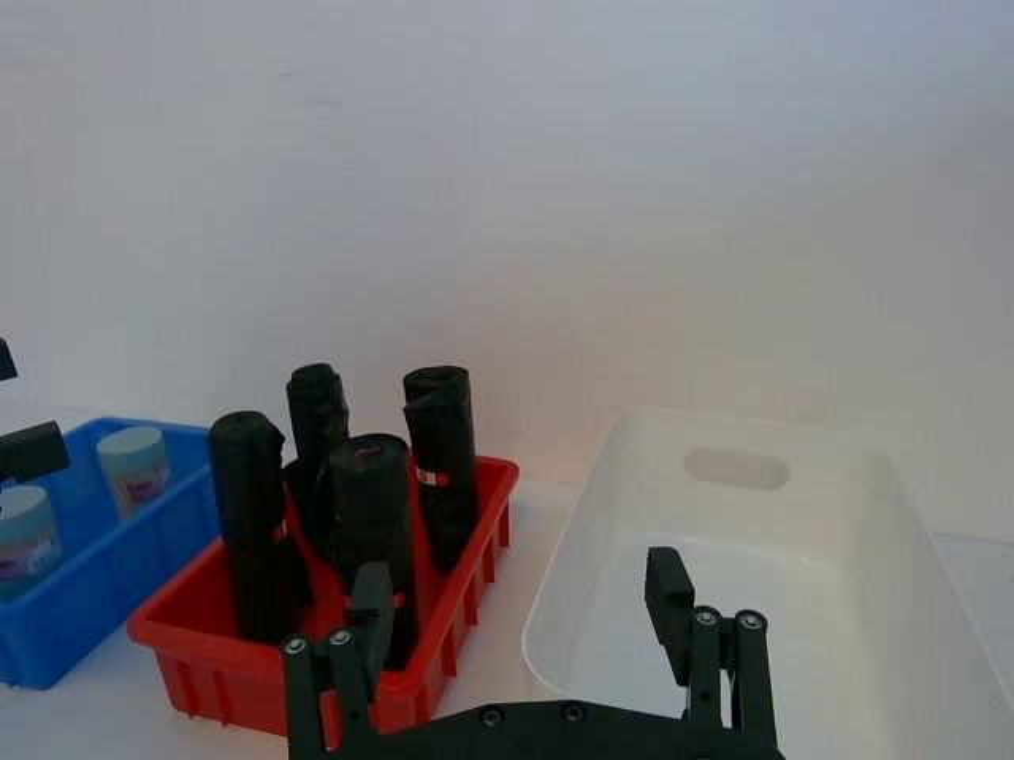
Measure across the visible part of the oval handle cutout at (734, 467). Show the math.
True span ≈ 7.9 cm
Edge pixels: (684, 459), (789, 477)
Apparent span = √((789 − 684)² + (477 − 459)²) = 107 px
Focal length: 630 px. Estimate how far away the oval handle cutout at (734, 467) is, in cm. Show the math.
Depth = focal length × true span ÷ apparent span = 630 × 7.9 ÷ 107 = 46.5 cm
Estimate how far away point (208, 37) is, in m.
0.55
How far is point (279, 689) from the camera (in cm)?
33.5
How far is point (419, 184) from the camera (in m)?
0.54
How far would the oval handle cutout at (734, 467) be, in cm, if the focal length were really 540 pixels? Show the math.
Depth = focal length × true span ÷ apparent span = 540 × 7.9 ÷ 107 = 39.9 cm
